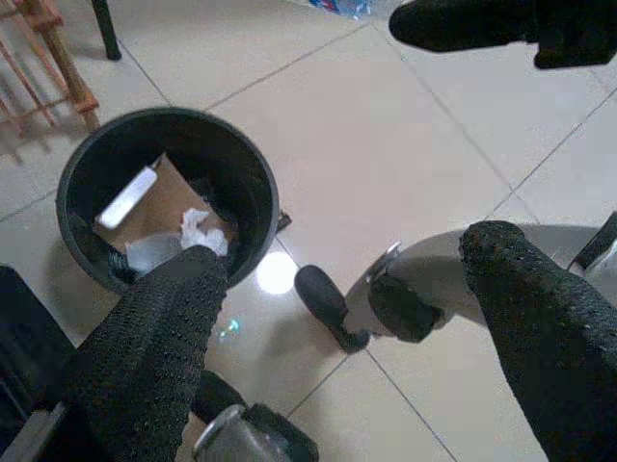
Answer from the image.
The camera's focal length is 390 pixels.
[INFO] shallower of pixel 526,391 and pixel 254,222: Pixel 526,391.
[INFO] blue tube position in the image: Blue tube not found.
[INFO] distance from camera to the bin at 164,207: 21.9 in.
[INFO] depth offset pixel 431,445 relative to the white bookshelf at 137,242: Can't see any white bookshelf.
